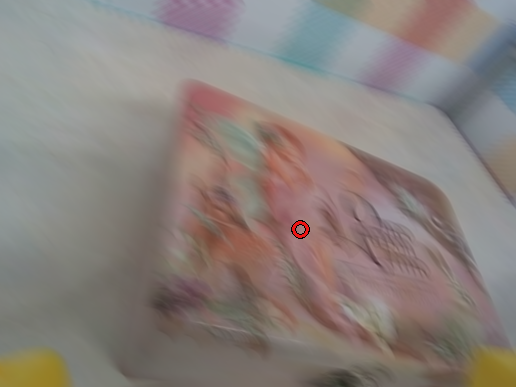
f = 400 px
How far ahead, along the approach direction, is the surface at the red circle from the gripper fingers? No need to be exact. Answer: Approx. 6 in
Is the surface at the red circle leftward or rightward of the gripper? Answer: Right
